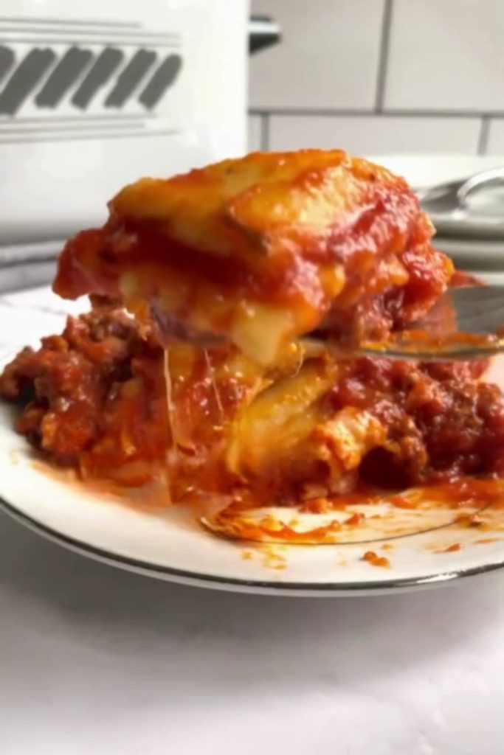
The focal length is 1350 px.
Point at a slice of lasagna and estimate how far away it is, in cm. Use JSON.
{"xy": [263, 252], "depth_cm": 32.4}
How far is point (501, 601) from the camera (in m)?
0.335
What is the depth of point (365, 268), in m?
0.337
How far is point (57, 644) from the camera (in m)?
0.325
